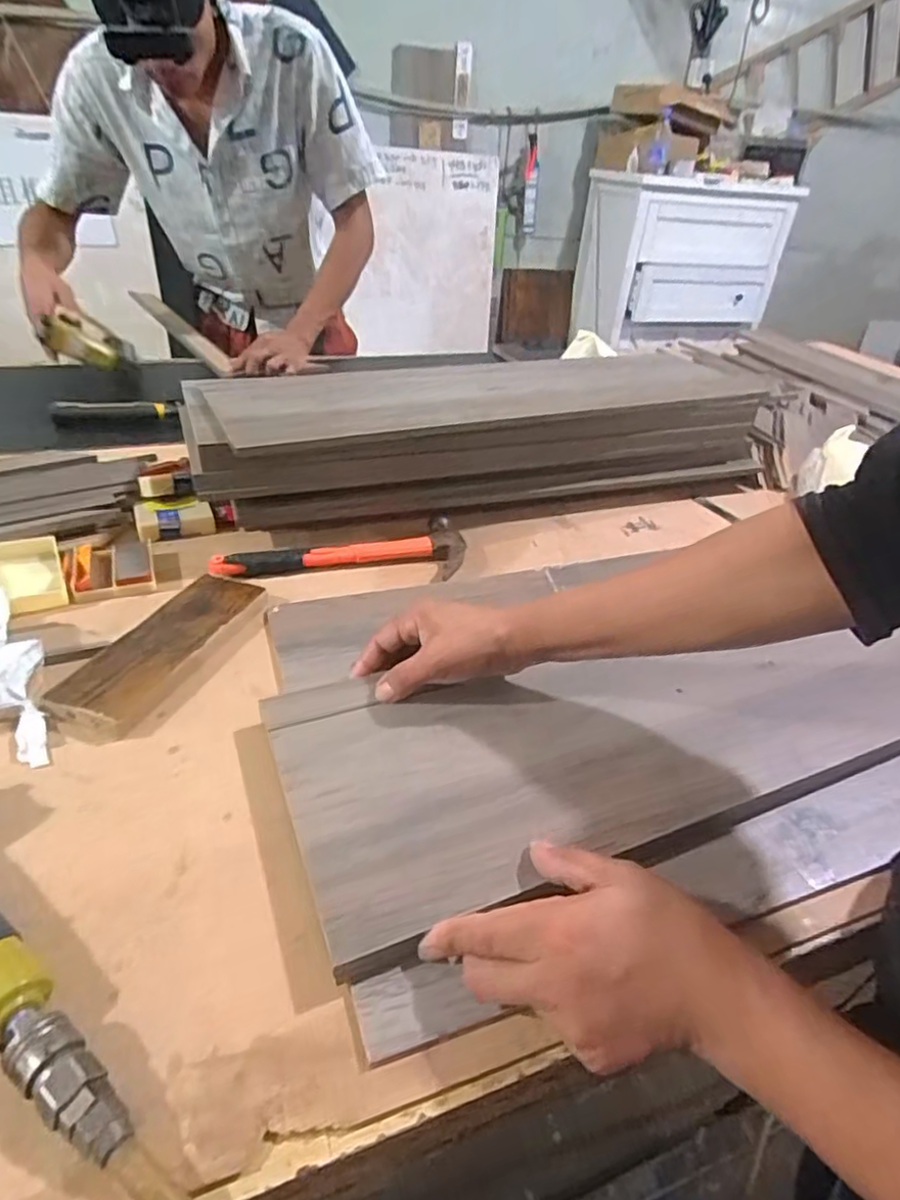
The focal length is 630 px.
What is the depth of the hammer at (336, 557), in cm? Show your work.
Opposite edges: (210, 574), (460, 532)
True size across the view ≈ 25.4 cm
Size in the image = √((460 - 210)² + (574 - 532)²) = 254 px
Distance from the camera = focal length × true size / size in the image = 630 × 25.4 / 254 = 63.0 cm
